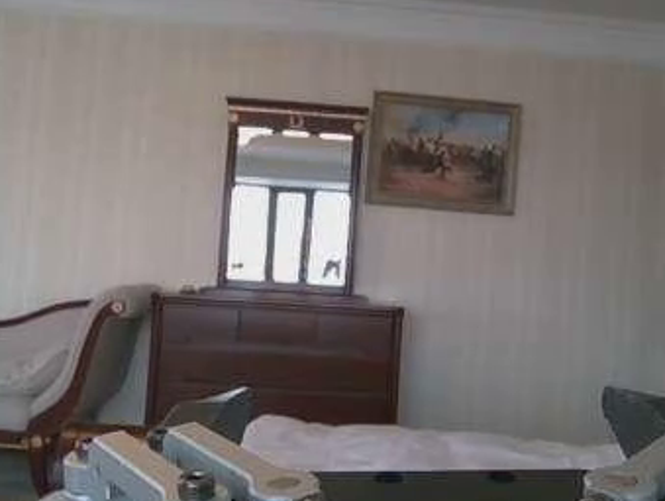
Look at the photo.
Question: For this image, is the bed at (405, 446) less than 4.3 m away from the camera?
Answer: Yes.

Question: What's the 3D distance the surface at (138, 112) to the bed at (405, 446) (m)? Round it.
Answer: 2.7

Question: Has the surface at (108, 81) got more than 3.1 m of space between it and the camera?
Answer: Yes.

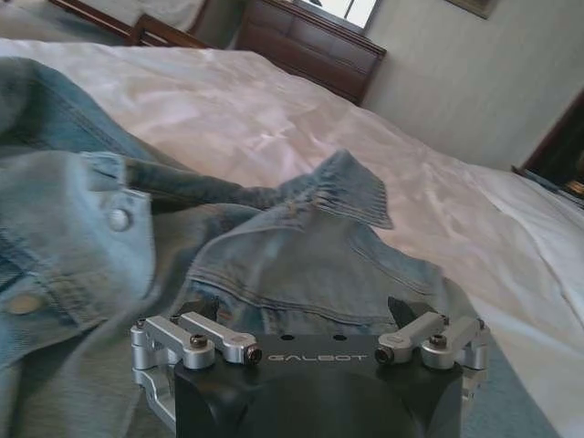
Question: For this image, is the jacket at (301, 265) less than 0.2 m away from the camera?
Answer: No.

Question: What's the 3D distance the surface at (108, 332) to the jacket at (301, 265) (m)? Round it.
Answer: 0.2

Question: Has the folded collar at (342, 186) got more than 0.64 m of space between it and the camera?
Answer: No.

